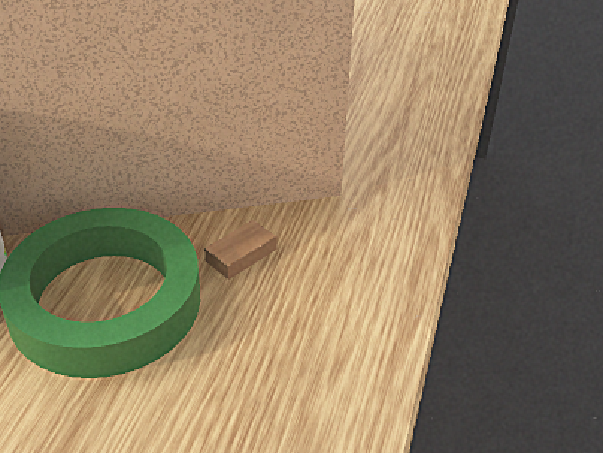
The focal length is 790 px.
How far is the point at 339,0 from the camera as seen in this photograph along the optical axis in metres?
0.43

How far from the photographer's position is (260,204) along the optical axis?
0.51 metres

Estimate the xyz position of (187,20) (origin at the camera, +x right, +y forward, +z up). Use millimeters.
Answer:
(-61, 420, 110)

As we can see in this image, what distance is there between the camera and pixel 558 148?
5.704 ft

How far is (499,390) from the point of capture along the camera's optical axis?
4.109 feet

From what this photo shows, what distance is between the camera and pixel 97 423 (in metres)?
0.38

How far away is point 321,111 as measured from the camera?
1.565ft

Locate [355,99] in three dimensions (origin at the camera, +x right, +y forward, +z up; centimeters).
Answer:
(4.1, 61.2, 9.7)

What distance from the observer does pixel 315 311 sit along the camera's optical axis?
44.5 cm

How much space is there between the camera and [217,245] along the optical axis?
0.47 meters

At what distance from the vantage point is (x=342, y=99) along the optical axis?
1.558 feet
